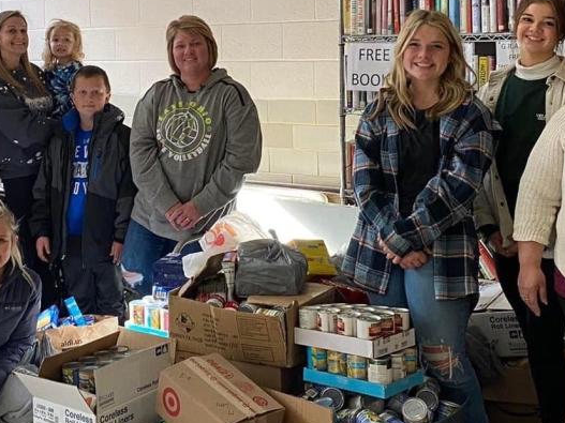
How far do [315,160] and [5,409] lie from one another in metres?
2.36

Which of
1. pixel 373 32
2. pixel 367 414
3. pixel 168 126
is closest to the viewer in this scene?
pixel 367 414

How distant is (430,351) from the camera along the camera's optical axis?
133 inches

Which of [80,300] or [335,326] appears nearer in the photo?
[335,326]

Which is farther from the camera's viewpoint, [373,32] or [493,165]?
[373,32]

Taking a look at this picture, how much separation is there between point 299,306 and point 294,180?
2.25 meters

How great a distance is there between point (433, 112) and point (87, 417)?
133 centimetres

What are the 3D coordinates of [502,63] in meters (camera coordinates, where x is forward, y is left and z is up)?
(4.62, -0.87, 0.59)

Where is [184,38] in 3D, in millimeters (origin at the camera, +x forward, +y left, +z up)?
(4012, 343, 608)

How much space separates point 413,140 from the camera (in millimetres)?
3356

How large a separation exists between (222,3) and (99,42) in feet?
2.90

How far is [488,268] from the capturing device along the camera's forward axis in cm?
460

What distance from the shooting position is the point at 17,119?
14.0 feet

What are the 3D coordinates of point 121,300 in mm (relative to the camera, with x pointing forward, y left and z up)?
(4520, 644, -356)

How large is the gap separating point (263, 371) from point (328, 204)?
1949mm

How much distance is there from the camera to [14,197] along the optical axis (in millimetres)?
4444

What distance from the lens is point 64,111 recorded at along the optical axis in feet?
14.5

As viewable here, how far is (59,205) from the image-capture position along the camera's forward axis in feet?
14.4

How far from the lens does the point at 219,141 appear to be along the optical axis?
409 centimetres

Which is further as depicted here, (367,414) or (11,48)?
(11,48)

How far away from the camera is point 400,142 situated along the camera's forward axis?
3.36m

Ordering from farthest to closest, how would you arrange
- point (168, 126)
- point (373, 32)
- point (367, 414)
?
point (373, 32)
point (168, 126)
point (367, 414)

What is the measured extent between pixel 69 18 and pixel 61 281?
7.40 ft
